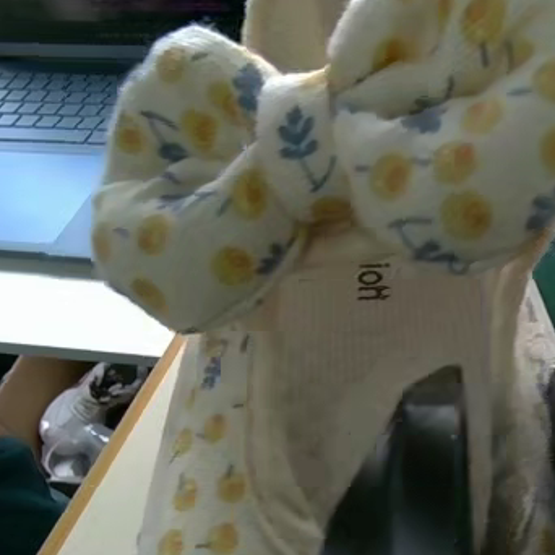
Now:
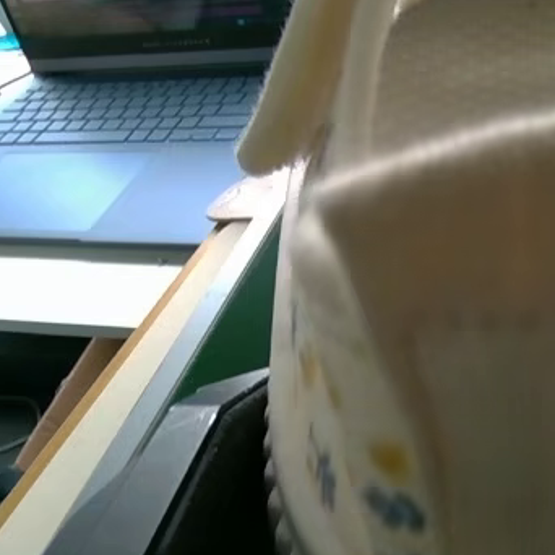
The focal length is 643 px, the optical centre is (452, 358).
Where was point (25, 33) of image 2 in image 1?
out of view
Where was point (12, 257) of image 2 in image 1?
out of view
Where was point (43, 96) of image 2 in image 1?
out of view
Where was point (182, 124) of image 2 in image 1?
hidden
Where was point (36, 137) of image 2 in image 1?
out of view
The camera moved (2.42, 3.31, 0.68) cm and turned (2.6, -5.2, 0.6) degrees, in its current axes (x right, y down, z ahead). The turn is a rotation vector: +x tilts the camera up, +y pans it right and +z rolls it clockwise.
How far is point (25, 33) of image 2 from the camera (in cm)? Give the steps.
Same point in image 1: out of view, so can't triangulate
Depth by eye ≈ 57.2 cm
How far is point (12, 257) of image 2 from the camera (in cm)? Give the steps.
Same point in image 1: out of view, so can't triangulate
Depth by eye ≈ 42.0 cm
